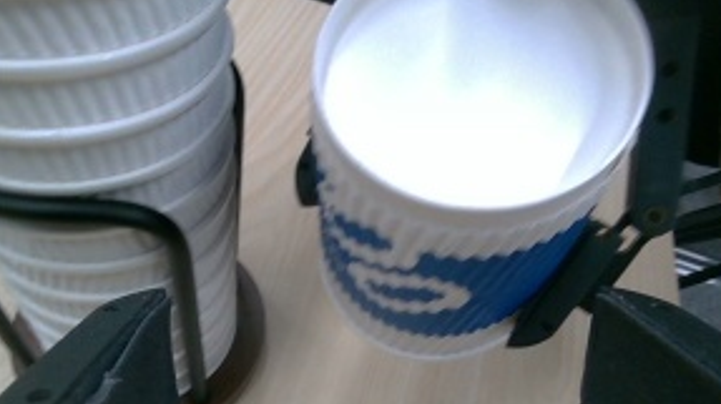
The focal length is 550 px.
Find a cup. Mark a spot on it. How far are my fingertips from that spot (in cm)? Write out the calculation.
Where the fingertips would meet: pixel (376, 315), depth ≈ 11.2 cm
Cup: pixel (483, 76), depth ≈ 10.2 cm
Forward = object depth − fingertip depth = 10.2 − 11.2 = -1.0 cm
Right of the fingertips ≈ 1.9 cm
Down from the fingertips ≈ -4.5 cm
Distance = √(forward² + right² + down²) = √((-1.0)² + 1.9² + (-4.5)²) = 5.0 cm
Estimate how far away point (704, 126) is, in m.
0.127
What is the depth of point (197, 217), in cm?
15.0
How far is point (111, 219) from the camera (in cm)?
12.4
